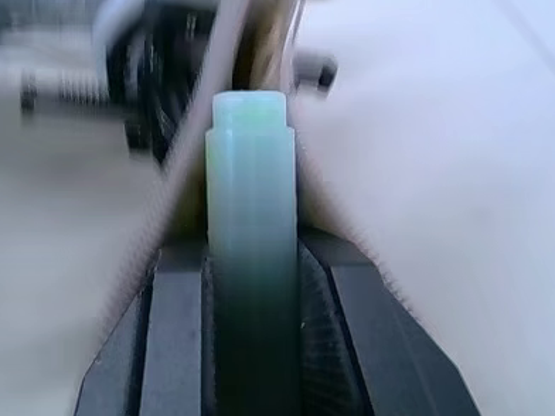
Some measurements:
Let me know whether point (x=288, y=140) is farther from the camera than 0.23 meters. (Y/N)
N

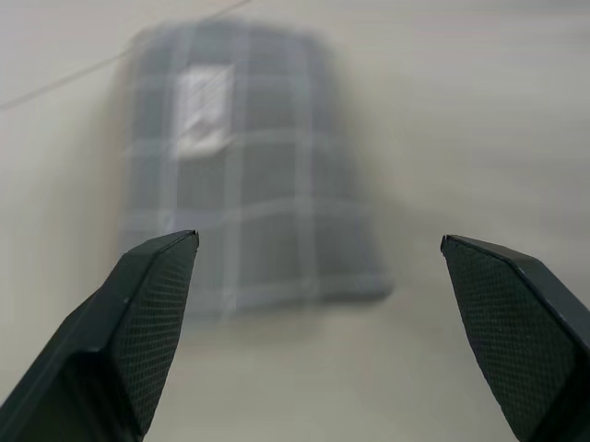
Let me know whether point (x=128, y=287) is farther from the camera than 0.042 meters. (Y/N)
Y

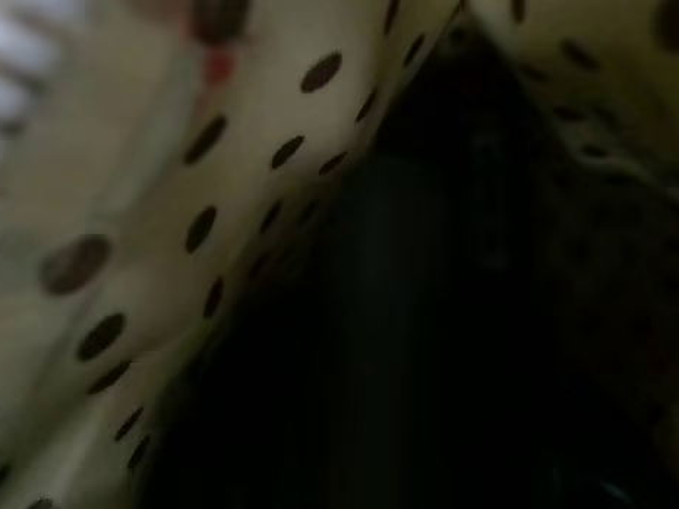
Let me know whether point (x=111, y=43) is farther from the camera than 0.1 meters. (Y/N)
N

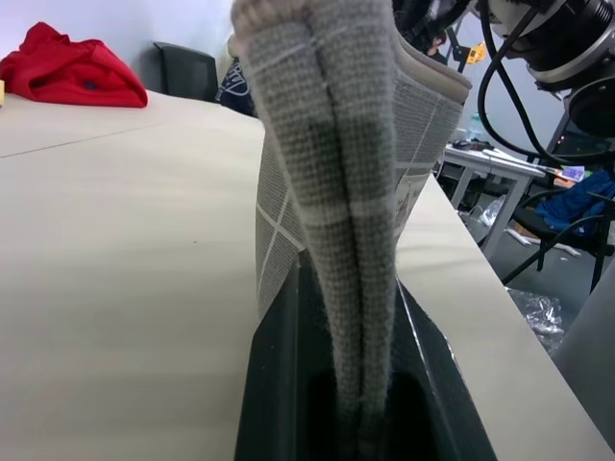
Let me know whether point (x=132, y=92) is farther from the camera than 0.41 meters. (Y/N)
Y

